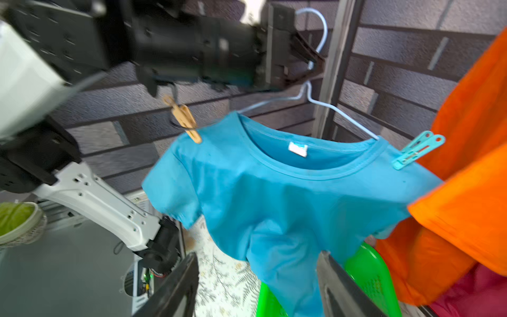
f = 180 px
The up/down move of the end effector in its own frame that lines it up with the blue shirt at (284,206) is 4 in down.
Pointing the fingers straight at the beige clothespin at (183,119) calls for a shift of 4 in to the left and 1 in up.
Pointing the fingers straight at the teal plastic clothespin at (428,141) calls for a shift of 8 in to the right and 0 in up.
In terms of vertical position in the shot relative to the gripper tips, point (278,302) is further down.
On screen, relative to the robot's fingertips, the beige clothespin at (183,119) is higher.
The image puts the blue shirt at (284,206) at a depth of 11 in.
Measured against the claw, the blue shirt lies right.
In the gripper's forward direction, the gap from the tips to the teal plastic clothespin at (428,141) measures 6 in.
